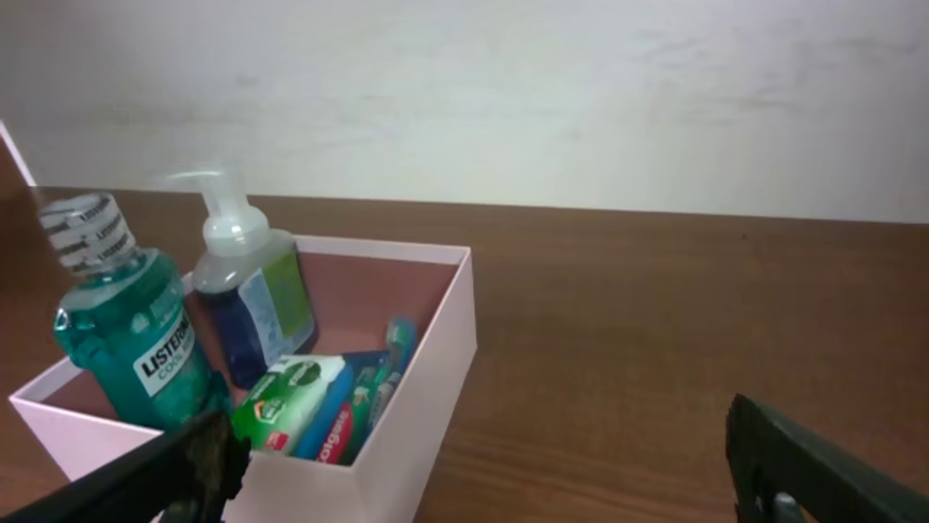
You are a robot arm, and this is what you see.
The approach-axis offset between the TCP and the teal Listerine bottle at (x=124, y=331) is 5.0 inches.
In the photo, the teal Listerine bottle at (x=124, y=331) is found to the left of the gripper.
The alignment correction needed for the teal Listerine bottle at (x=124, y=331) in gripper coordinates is 6.8 inches to the left and 2.4 inches down.
